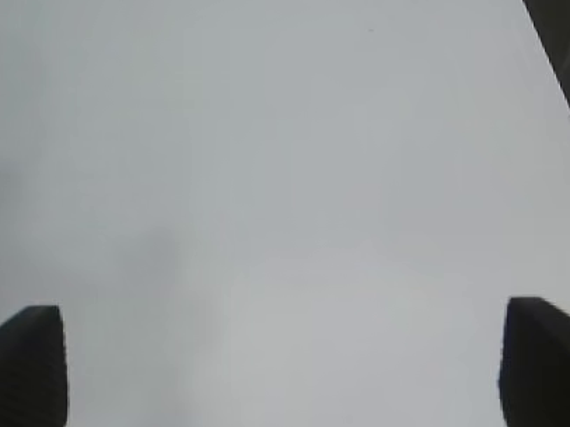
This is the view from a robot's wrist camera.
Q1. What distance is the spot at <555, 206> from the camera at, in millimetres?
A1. 425 millimetres

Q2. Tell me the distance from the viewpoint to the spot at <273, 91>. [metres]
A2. 0.471 metres

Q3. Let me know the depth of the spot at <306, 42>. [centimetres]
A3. 50.3 centimetres

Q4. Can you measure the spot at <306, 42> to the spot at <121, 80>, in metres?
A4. 0.132 metres

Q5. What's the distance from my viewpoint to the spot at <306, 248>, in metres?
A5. 0.398 metres

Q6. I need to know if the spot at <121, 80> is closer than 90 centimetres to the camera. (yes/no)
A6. Yes

